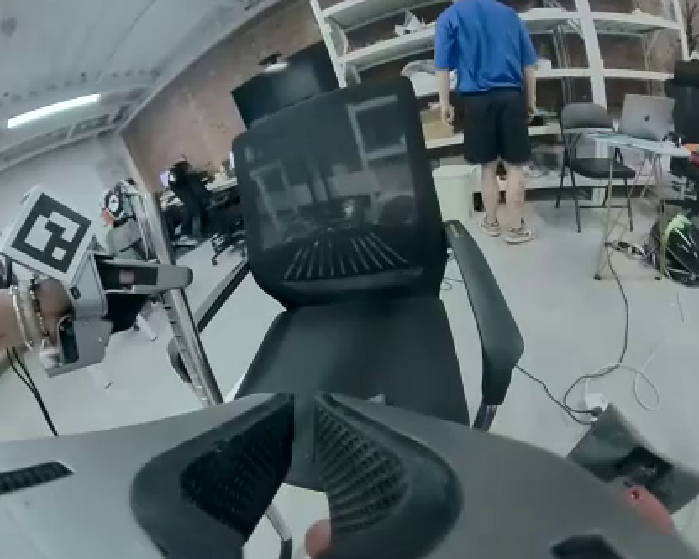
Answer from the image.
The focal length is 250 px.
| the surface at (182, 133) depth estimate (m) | 3.17 |
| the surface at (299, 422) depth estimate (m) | 0.44 |
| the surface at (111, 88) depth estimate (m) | 2.11 |
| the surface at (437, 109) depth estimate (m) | 1.80 |
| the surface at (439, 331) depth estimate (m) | 0.56 |
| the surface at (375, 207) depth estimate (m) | 0.56 |
